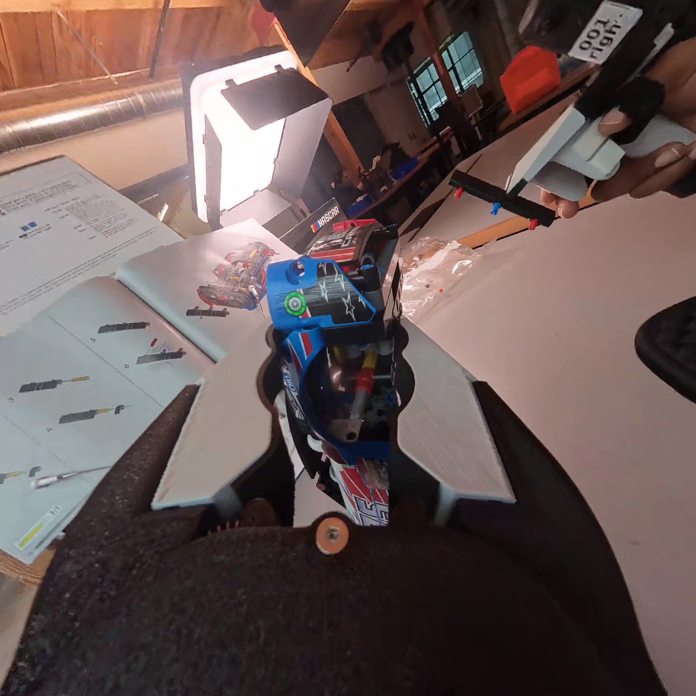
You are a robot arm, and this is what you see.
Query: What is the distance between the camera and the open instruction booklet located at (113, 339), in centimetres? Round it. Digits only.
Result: 34
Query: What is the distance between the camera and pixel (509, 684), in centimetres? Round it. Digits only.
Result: 4
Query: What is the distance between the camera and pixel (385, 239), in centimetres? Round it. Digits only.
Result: 13
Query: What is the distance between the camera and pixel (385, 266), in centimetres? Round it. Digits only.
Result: 12
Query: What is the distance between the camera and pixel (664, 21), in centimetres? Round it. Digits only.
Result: 20
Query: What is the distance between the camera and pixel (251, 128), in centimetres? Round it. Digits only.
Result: 39
